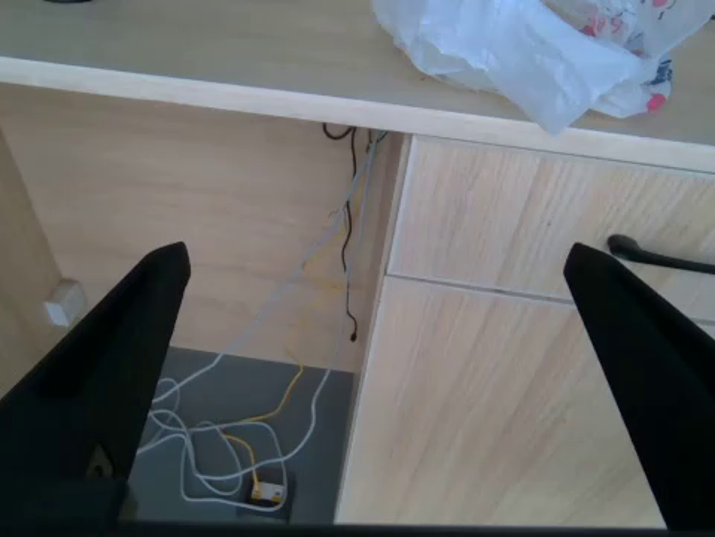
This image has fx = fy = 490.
How far away from the viewer does point (219, 126) sit?
a: 122.6 cm
b: 55.8 cm
c: 82.7 cm
Answer:
c
How far away from the viewer does point (258, 439) sit?
a: 410.9 cm
b: 210.4 cm
c: 107.8 cm
Answer:
c
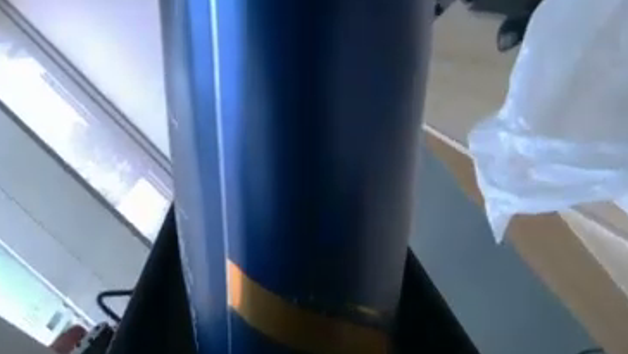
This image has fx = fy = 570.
How far away from the viewer does point (575, 132) sit?
a: 42.7 cm
b: 82.3 cm
Answer:
a
How far away from the viewer does point (520, 121) sit?
a: 43.3 cm
b: 282.0 cm
c: 151.0 cm
d: 80.8 cm
Answer:
a
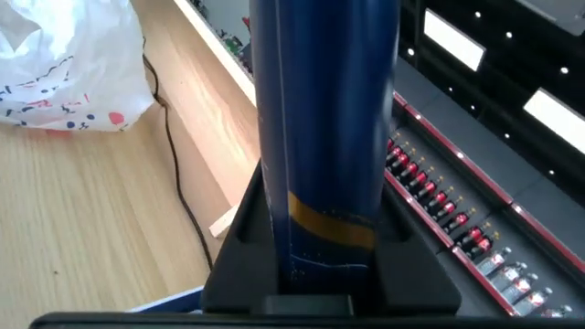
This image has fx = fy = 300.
How far away from the viewer does point (441, 274) sit?
a: 10.5 cm
b: 4.8 cm
c: 7.1 cm
Answer:
c
How far away from the viewer does point (137, 175) sit?
a: 25.8 cm
b: 36.7 cm
c: 18.1 cm
Answer:
b
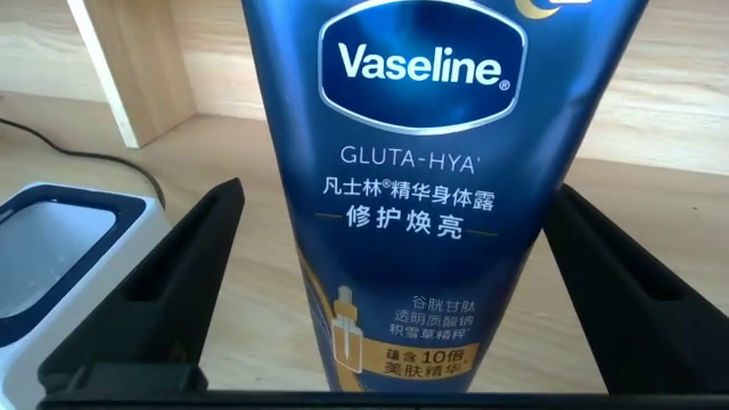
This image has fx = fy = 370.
How far away from the viewer does point (709, 81) sit?
a: 45.3 cm
b: 22.3 cm
c: 31.8 cm
Answer:
c
How far away from the viewer does point (711, 239) sit?
a: 56.8 cm
b: 28.6 cm
Answer:
b
